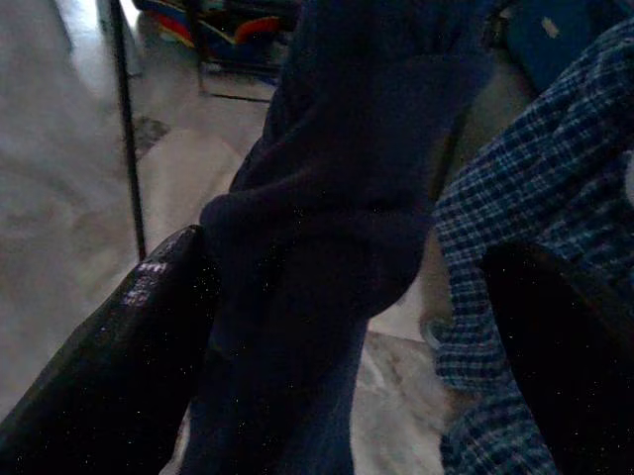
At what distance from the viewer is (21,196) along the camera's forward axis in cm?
90.4

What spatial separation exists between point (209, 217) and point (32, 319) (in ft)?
2.84

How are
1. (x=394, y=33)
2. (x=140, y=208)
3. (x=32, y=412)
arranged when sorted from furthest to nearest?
(x=140, y=208), (x=394, y=33), (x=32, y=412)

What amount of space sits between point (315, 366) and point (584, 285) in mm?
55

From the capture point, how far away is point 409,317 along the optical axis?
0.89m

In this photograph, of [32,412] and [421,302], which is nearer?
[32,412]

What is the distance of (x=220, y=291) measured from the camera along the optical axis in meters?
0.09

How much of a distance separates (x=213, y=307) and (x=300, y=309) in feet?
0.06

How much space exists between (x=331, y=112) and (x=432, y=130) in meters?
0.02

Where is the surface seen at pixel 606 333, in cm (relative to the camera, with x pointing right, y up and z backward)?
(4.5, -1.6, -6.2)

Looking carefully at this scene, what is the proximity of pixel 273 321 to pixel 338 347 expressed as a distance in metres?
0.02

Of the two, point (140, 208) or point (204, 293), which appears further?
point (140, 208)

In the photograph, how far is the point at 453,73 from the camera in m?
0.09

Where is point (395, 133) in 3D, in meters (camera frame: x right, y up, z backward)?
(0.018, 0.022, -0.089)

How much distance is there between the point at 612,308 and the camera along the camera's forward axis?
67 millimetres

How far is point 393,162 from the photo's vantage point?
0.09 meters

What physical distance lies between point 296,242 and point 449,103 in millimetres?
47

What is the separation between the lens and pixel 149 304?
0.07 metres

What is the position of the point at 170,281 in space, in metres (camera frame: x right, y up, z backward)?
(-0.027, -0.009, -0.072)

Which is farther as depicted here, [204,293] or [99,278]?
[99,278]

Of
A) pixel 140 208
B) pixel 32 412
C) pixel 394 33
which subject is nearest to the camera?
pixel 32 412

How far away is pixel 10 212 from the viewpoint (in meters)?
0.88

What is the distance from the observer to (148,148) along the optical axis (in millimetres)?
1035
